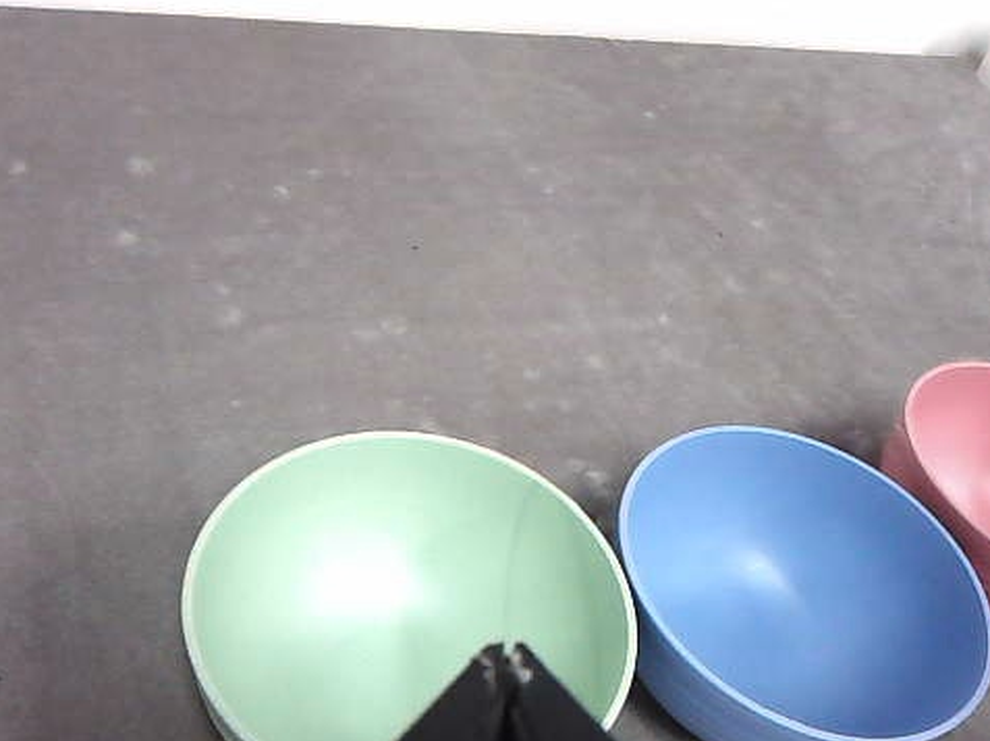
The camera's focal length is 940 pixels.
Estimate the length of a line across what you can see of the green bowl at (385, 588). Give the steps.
True size ≈ 14.8 cm
Edges: (190, 661), (607, 542)
Size in the image = √((607 - 190)² + (661 - 542)²) = 434 px
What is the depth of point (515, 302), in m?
0.56
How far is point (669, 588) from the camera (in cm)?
41.7
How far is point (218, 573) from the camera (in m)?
0.32
